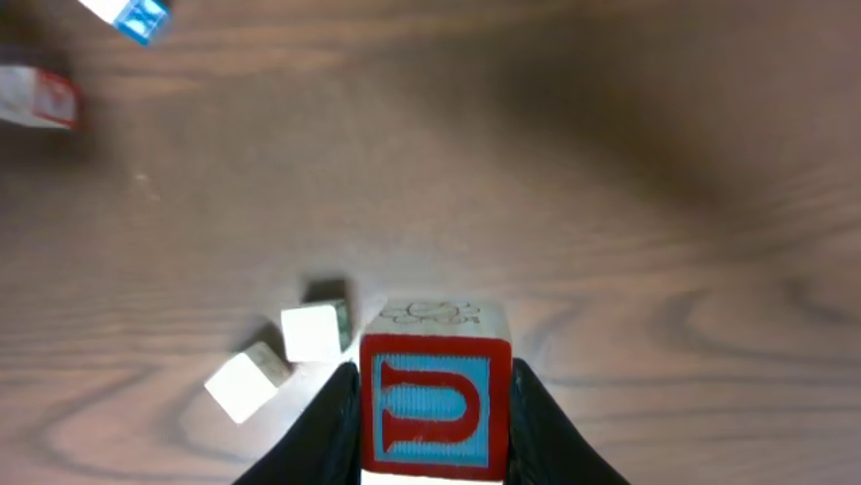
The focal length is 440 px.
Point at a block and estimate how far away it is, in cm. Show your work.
Location: (435, 352)
Edges: (362, 386), (507, 392)
Size in pixels = sqrt((507 - 362)**2 + (392 - 386)**2) = 145 px
Actual size ~ 2.8 cm
Distance from the camera = focal length * actual size / size in pixels = 440 * 2.8 / 145 = 8.5 cm
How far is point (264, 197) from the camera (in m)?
0.284
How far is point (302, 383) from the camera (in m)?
0.283
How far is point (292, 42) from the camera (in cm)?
28.3
